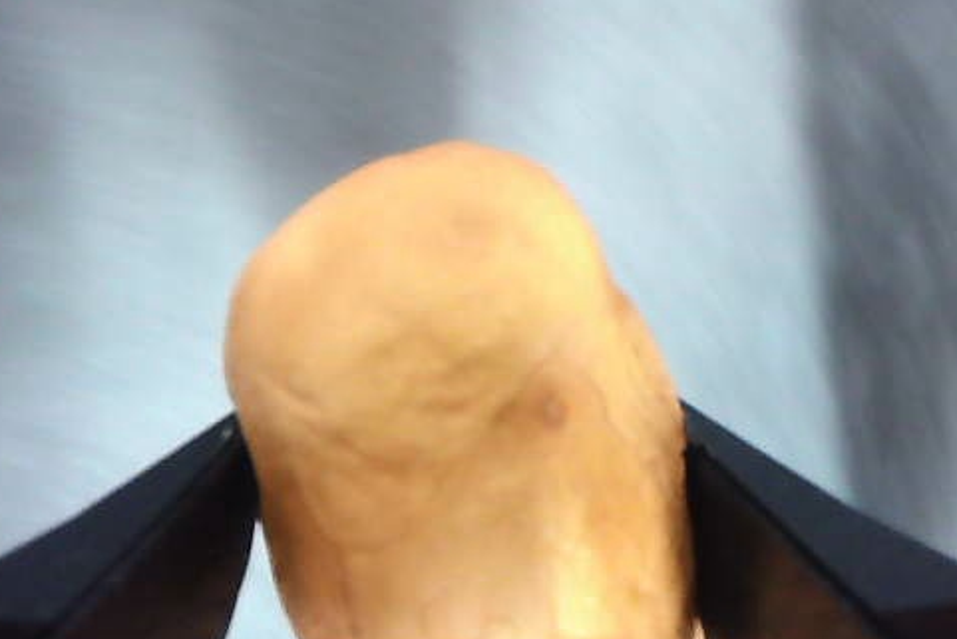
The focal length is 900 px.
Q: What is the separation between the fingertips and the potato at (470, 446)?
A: About 3.9cm.
